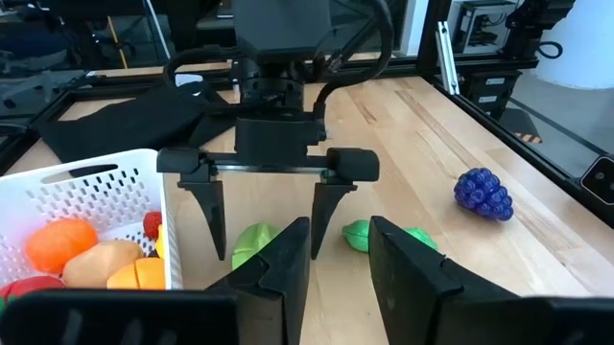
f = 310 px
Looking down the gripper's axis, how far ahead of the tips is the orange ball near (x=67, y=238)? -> Something like 144 millimeters.
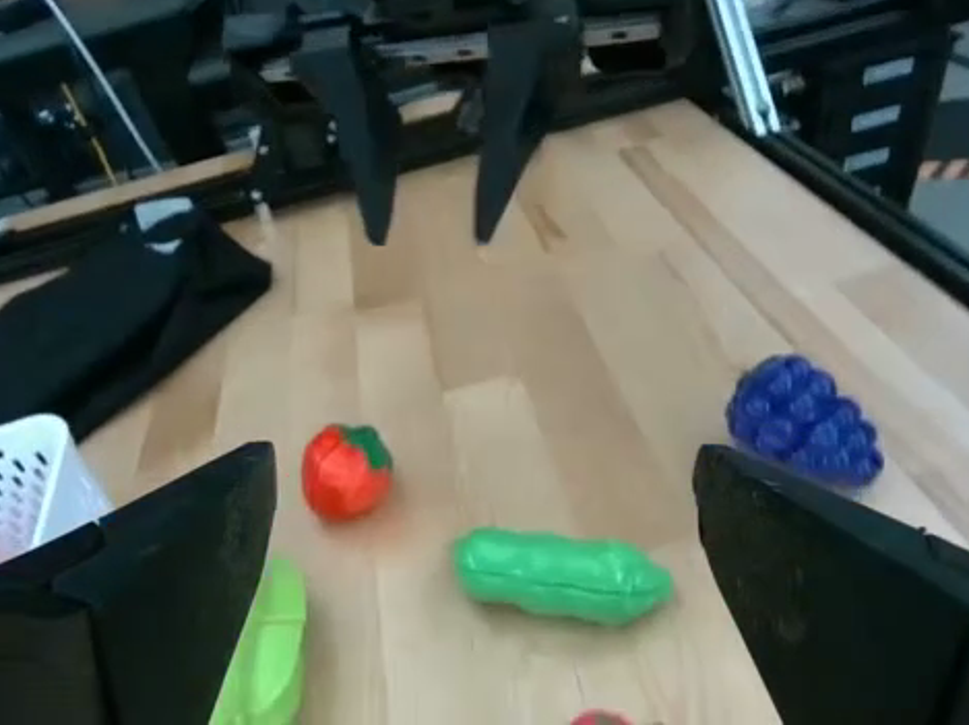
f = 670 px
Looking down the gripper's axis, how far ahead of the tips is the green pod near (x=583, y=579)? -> Something like 116 millimeters.
